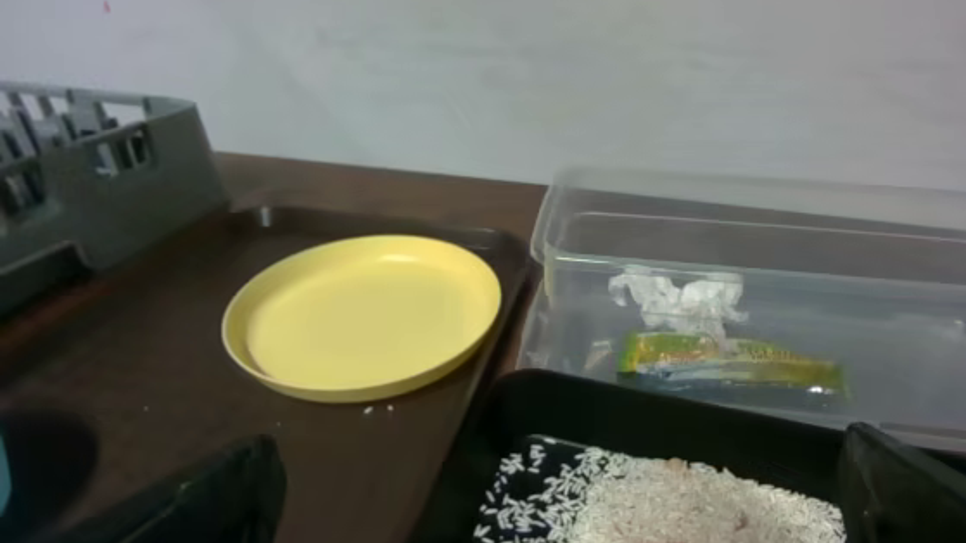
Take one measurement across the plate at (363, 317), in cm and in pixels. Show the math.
Real size ≈ 18.0 cm
Opposite edges: (225, 342), (500, 296)
Size in the image = √((500 − 225)² + (342 − 296)²) = 279 px
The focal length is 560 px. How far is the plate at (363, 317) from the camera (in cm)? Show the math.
Distance from the camera = focal length × real size ÷ size in the image = 560 × 18.0 ÷ 279 = 36.1 cm
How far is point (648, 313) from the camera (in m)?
0.373
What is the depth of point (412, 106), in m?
0.608
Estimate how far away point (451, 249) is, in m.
0.455
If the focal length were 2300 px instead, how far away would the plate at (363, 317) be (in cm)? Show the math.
Distance from the camera = focal length × real size ÷ size in the image = 2300 × 18.0 ÷ 279 = 148.4 cm
